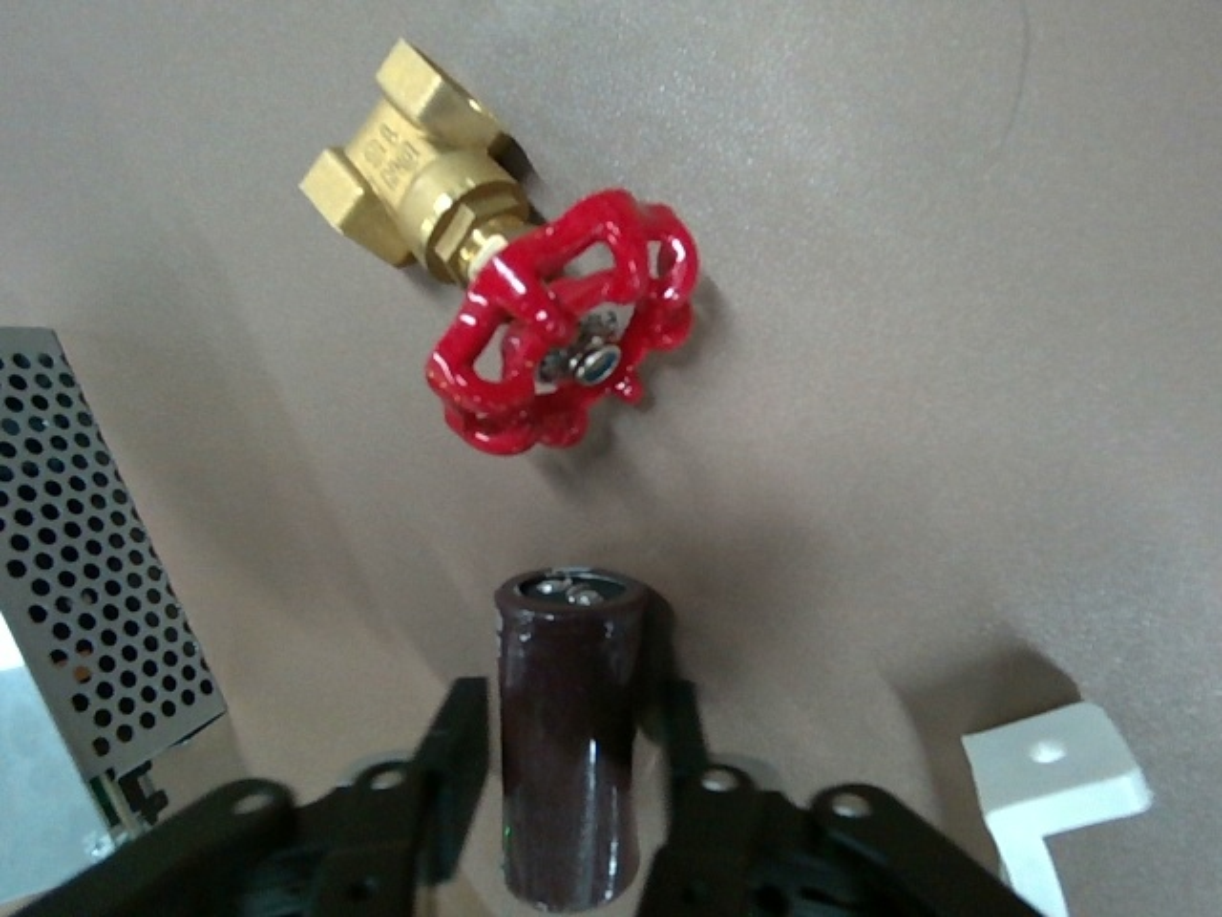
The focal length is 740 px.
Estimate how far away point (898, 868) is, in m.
0.095
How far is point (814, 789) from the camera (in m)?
0.156
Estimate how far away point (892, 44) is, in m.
0.131
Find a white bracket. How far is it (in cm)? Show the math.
Position in the image: (1051, 774)
Opposite edges: (991, 833), (1148, 786)
Apparent size = √((1148 - 991)² + (833 - 786)²) = 164 px
Actual size ≈ 2.5 cm
Distance from the camera = focal length · actual size / apparent size = 740 · 2.5 / 164 = 11.3 cm
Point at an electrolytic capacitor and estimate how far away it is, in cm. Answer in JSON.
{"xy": [571, 746], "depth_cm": 13.5}
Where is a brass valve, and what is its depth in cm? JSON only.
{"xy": [554, 344], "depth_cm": 11.0}
